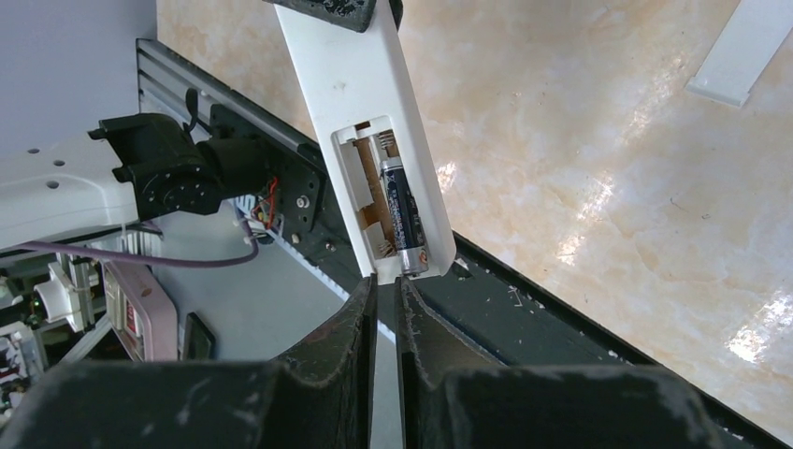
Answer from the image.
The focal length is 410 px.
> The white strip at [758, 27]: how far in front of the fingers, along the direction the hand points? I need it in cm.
11.2
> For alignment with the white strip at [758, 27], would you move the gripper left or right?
right
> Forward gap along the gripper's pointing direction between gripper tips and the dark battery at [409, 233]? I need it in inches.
0.4
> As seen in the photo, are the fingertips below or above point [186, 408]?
above
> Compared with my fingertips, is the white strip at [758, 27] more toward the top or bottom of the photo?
top
